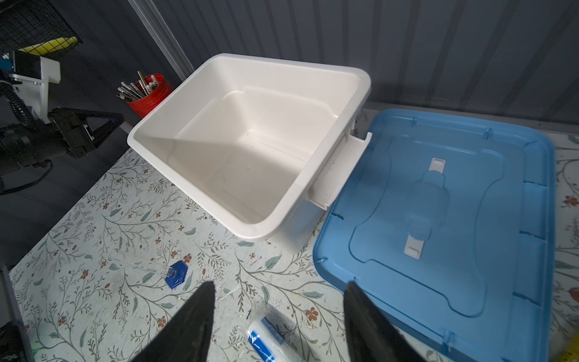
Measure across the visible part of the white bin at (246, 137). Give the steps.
Physical size: about 23.3 cm
Opposite edges: (202, 207), (317, 63)
Size in the image = sqrt((317 - 202)^2 + (207 - 63)^2) = 184 px
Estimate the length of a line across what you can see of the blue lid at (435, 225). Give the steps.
Physical size: about 33.5 cm
Opposite edges: (427, 343), (443, 114)
Size in the image = sqrt((443 - 427)^2 + (343 - 114)^2) = 230 px
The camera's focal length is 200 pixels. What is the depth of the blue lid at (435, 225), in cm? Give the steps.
Distance from the camera = focal length * physical size / size in the image = 200 * 33.5 / 230 = 29.1 cm
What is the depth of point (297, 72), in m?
0.304
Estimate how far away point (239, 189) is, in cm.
43.0
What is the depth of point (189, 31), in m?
0.621
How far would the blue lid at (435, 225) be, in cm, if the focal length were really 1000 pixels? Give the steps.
Distance from the camera = focal length * physical size / size in the image = 1000 * 33.5 / 230 = 145.7 cm
